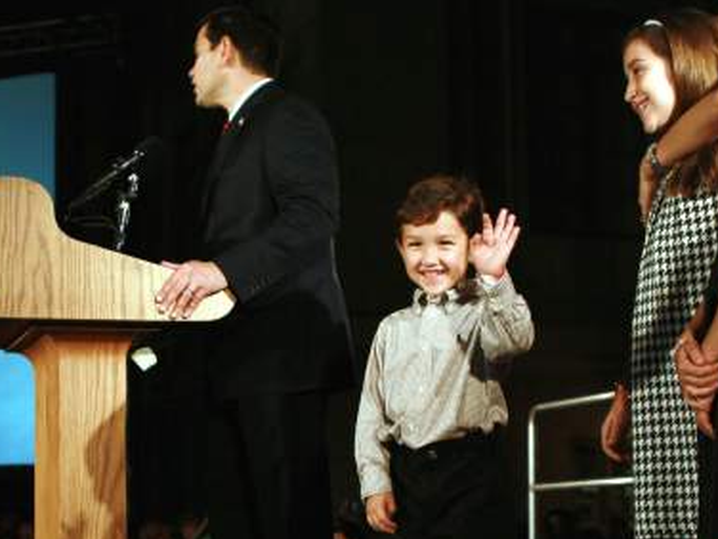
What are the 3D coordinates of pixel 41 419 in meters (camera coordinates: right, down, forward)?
(-0.61, 0.29, 2.64)

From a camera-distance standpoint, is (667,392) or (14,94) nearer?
(667,392)

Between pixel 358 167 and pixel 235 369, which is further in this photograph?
pixel 358 167

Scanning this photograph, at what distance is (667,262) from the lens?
242cm

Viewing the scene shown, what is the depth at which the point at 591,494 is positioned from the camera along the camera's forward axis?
9.60 meters

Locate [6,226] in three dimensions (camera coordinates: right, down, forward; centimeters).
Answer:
(-62, -8, 243)

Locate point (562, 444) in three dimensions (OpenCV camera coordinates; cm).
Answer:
(155, 133, 1046)

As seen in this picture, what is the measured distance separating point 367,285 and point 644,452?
24.5 ft

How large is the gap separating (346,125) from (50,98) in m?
2.14

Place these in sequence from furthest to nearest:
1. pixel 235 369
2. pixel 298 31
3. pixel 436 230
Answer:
pixel 298 31, pixel 235 369, pixel 436 230

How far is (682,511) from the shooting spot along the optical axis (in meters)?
2.38

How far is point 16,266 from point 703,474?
123 centimetres

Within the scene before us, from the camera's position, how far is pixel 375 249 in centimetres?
999

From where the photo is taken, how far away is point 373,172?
32.9 feet

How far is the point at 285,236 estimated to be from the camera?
8.98 feet

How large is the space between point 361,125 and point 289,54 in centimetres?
104

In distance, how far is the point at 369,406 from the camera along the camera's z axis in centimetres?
225

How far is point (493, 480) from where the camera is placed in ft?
7.03

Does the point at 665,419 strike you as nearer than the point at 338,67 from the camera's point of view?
Yes

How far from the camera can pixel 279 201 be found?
9.27 ft

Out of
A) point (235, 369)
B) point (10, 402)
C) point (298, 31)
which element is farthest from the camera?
point (298, 31)

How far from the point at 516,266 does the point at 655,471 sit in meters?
8.26

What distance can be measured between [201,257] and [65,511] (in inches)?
25.0
